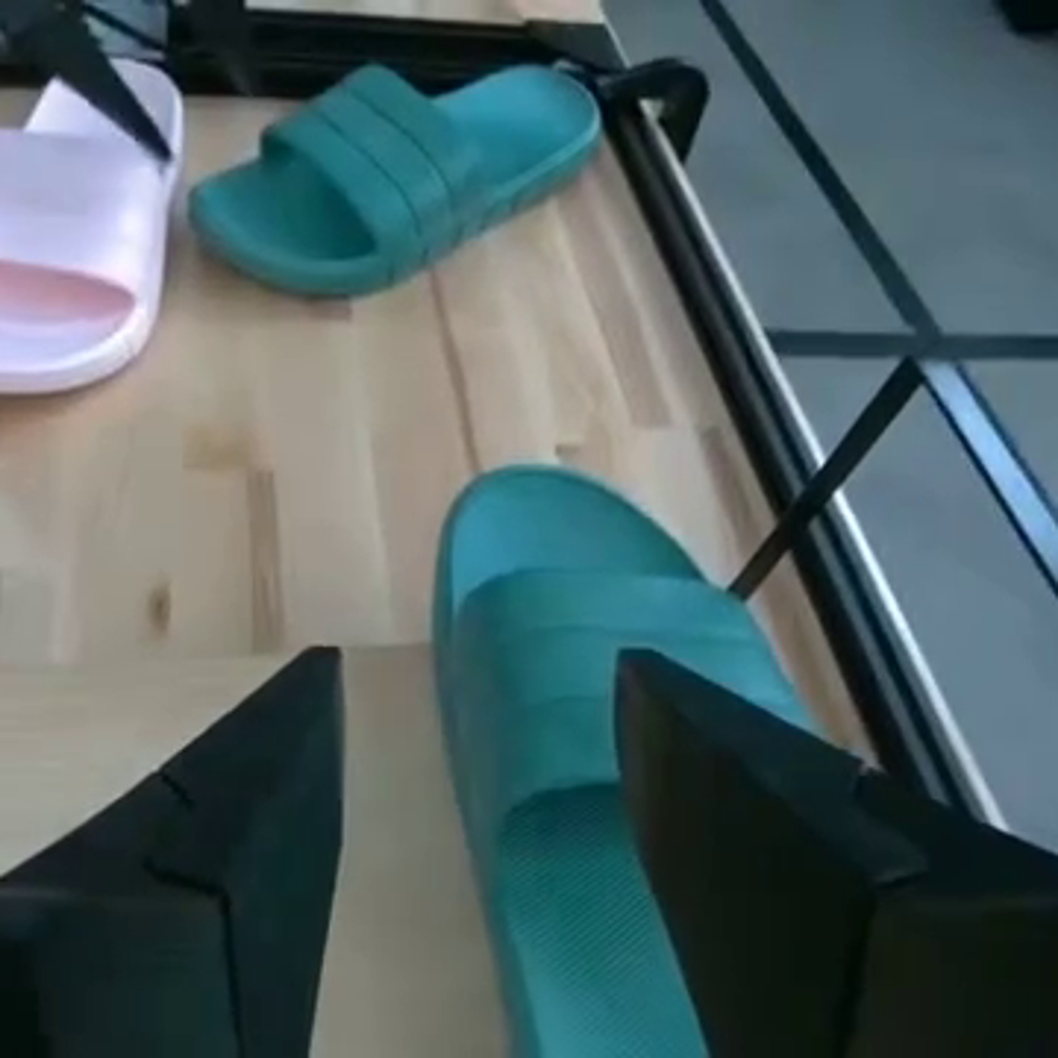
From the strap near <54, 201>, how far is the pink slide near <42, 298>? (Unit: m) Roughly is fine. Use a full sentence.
The segment joining the strap near <54, 201> and the pink slide near <42, 298> has a length of 0.04 metres.
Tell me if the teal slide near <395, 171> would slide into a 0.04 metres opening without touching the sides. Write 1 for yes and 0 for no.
0
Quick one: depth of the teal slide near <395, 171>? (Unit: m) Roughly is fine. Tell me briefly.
The depth of the teal slide near <395, 171> is 0.48 metres.
